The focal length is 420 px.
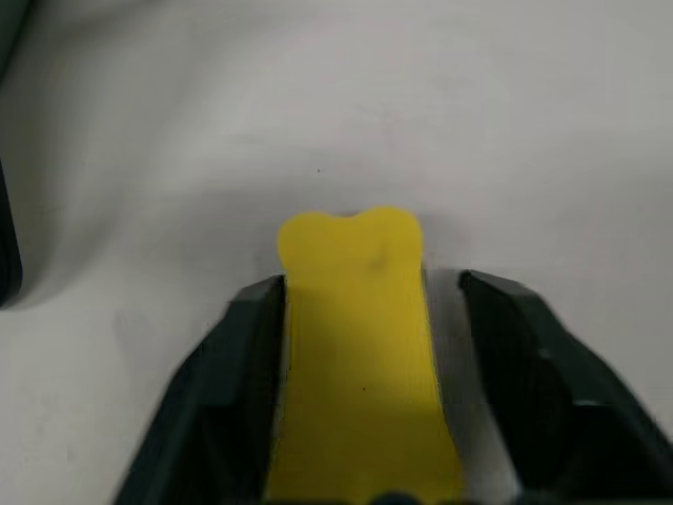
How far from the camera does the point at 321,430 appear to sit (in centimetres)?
8.4

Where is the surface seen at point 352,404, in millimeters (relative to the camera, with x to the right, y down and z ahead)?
(4, 31, 84)

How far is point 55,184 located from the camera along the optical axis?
0.125m

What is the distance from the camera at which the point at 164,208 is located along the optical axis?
0.398 ft

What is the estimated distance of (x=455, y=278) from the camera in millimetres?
111

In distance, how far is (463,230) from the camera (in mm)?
116

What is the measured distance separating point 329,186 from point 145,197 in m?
0.055

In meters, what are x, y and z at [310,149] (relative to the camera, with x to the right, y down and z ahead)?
(-0.006, -0.032, 0.128)

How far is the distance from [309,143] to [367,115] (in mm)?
21

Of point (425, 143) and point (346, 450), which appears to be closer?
point (346, 450)

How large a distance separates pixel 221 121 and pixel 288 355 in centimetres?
7.9

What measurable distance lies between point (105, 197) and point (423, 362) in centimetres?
10.2

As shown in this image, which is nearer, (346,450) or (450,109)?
(346,450)

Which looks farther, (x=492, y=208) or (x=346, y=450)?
(x=492, y=208)

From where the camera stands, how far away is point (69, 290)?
113 mm

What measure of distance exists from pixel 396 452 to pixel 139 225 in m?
0.092

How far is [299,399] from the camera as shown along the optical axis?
87 millimetres

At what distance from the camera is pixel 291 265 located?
102mm

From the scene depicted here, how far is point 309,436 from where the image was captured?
0.084 meters

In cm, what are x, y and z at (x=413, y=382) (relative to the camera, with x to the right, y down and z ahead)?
(1.7, 2.7, 8.6)

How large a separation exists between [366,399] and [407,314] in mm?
21
